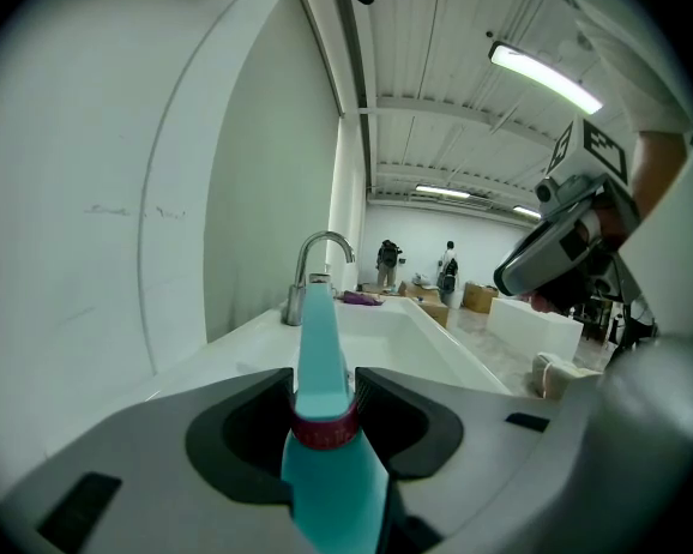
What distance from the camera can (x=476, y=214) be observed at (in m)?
3.911

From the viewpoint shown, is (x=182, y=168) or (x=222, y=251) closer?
(x=182, y=168)

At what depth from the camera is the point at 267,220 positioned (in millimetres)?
625

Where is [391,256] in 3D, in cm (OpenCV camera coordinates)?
(88.9, -41.4, 353.3)

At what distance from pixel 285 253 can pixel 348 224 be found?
105.1cm

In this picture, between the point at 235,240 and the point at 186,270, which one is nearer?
the point at 186,270

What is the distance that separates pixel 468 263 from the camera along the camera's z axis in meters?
4.149

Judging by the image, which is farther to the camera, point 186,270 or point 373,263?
point 373,263

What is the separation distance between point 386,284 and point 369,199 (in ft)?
6.658

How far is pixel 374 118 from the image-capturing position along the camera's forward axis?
1734 millimetres

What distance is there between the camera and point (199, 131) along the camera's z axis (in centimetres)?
15.7

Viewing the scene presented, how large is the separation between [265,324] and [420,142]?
323.9cm

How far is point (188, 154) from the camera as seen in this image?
0.505 ft

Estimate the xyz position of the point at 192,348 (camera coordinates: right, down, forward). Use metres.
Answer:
(-0.220, 0.104, 0.198)

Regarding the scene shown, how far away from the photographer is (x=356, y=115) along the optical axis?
5.319 feet

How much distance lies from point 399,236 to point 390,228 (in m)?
0.299

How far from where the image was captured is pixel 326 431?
7.2cm

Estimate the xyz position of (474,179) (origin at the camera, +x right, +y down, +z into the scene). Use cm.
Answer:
(257.7, -194.5, 301.3)

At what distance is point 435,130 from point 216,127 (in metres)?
2.956

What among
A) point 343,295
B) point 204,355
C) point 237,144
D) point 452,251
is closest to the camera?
point 204,355

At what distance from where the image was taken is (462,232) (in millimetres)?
4058

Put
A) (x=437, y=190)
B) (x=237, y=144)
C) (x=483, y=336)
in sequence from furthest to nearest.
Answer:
(x=437, y=190), (x=483, y=336), (x=237, y=144)

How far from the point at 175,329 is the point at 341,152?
1983 mm
